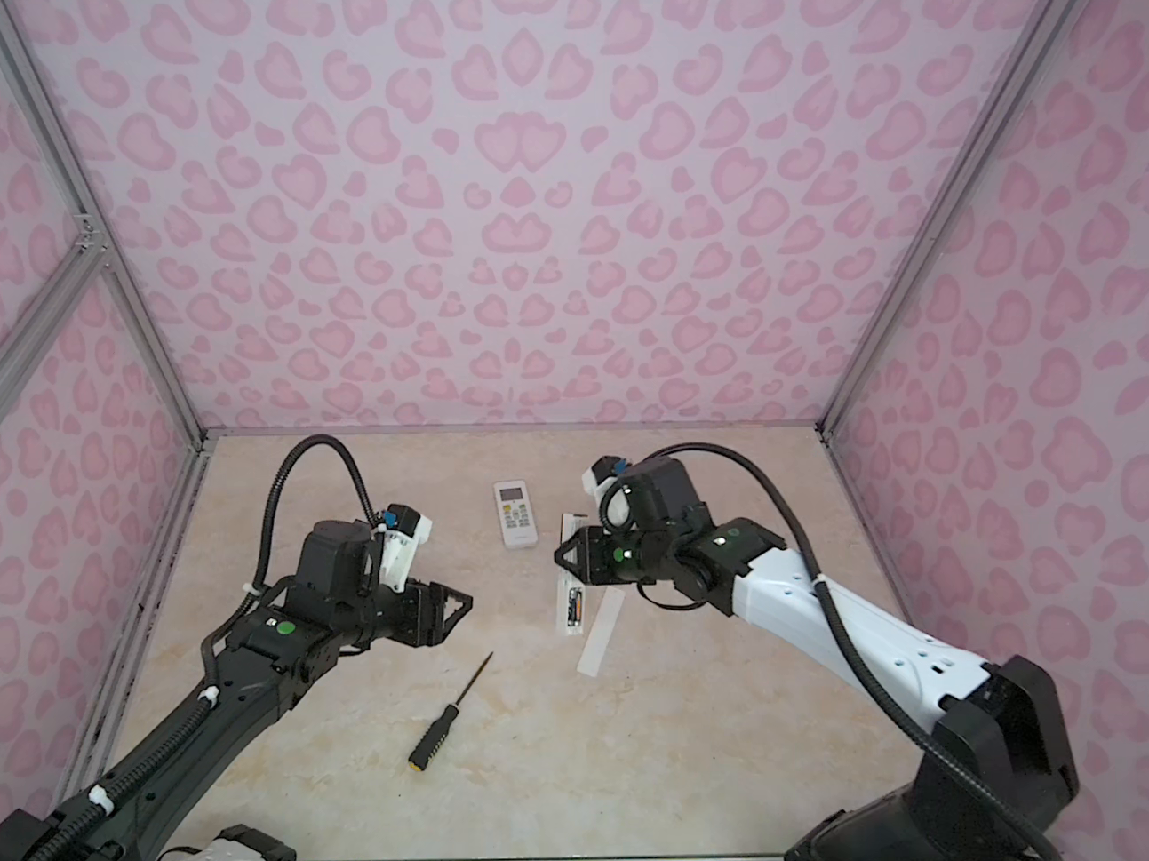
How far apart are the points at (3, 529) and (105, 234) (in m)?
0.433
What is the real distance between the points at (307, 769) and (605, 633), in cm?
44.4
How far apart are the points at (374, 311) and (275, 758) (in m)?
0.677
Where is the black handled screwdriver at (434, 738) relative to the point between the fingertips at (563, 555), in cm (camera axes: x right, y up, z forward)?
-16.4, -23.6, 0.8
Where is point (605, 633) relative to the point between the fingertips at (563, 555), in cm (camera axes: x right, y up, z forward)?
7.6, -12.5, 12.1
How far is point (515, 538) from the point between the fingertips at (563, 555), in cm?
22.3
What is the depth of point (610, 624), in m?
0.972
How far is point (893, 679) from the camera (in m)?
0.476
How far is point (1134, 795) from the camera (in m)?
0.708
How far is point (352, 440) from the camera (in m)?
1.230
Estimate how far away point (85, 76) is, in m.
0.808
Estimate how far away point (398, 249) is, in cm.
99.3
